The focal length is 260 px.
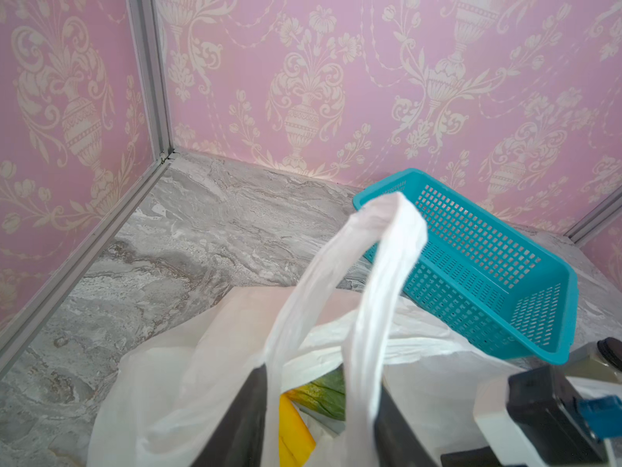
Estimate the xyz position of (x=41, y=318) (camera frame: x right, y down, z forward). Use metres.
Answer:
(-0.333, 0.097, 0.327)

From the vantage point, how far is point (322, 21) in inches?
19.45

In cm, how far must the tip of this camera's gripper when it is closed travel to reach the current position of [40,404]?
34.4

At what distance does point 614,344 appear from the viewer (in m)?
0.36

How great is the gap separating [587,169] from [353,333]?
36.80 inches

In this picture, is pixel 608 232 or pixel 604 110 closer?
pixel 604 110

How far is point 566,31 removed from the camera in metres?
0.49

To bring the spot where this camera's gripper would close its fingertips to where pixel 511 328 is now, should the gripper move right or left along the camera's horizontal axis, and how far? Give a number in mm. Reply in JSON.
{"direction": "right", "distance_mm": 260}

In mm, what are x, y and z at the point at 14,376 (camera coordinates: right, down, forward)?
(-312, 140, 280)

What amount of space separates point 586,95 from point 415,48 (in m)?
0.40

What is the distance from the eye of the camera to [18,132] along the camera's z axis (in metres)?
0.32

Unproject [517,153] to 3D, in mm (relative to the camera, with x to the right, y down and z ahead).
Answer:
(519, -187, 650)

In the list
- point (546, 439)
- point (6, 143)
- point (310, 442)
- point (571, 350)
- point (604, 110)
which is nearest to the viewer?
point (546, 439)

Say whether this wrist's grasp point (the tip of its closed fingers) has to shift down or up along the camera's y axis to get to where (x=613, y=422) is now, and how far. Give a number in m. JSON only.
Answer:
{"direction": "down", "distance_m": 0.033}

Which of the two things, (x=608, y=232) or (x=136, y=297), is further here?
(x=608, y=232)

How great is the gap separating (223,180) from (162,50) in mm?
269

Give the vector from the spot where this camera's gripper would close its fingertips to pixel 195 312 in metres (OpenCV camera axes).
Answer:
(-0.161, 0.054, 0.274)

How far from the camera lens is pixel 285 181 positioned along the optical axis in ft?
2.11

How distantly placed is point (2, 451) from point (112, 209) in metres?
0.38

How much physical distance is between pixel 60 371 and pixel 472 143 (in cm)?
82.9

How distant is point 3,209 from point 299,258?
1.284ft

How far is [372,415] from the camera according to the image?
0.07 metres

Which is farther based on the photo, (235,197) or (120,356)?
(235,197)

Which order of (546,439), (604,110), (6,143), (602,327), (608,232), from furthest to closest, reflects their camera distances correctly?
(608,232) > (604,110) > (602,327) > (6,143) > (546,439)

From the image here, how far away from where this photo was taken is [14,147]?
1.037 feet

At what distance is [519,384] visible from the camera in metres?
0.14

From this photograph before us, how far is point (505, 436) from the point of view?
14.0 centimetres
